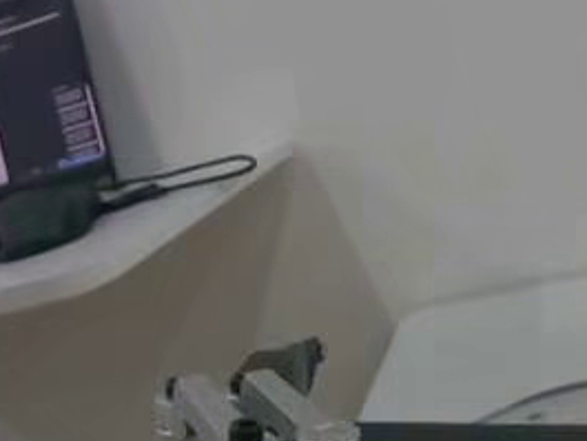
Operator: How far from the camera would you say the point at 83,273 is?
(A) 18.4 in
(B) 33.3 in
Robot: A
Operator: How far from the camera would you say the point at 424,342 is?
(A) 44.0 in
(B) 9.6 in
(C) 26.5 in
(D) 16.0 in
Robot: C
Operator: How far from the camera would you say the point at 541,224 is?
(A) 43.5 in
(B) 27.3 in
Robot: B
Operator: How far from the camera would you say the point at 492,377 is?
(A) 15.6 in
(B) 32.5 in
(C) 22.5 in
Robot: C
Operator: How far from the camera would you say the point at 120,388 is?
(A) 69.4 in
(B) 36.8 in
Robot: B
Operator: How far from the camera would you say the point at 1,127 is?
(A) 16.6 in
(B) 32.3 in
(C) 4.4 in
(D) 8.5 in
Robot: B
